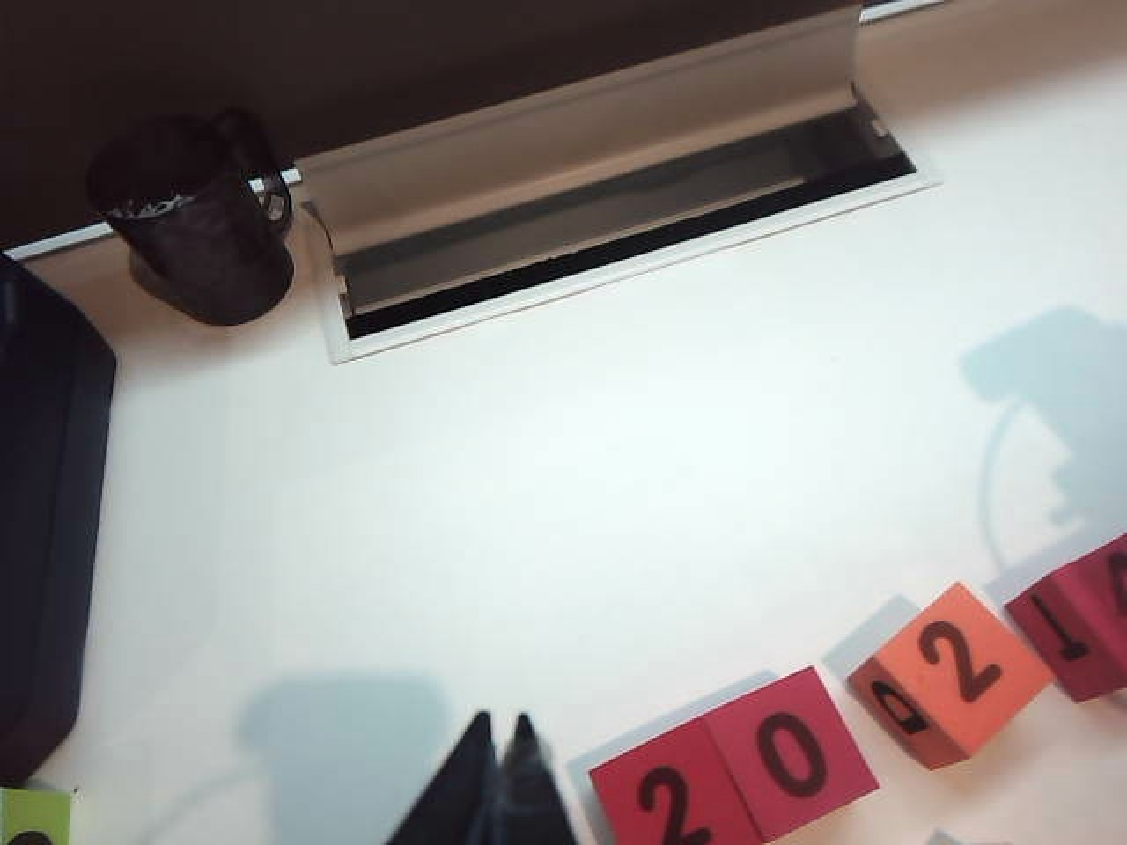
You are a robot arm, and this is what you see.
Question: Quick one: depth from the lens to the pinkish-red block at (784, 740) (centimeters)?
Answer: About 31.7 cm

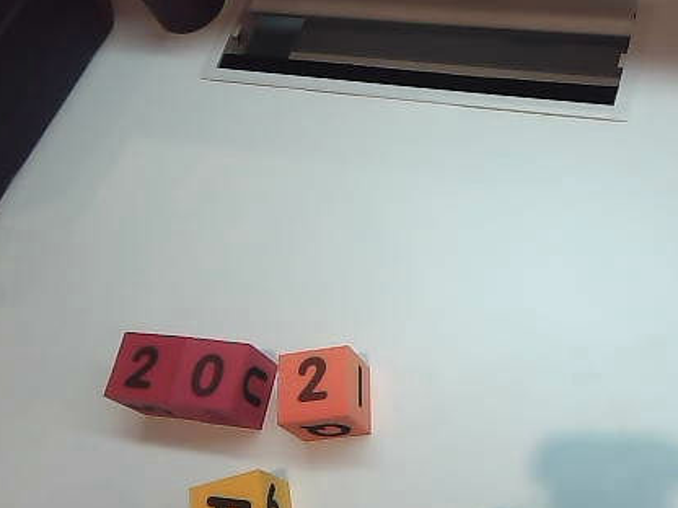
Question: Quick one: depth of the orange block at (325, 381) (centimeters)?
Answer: About 50.0 cm

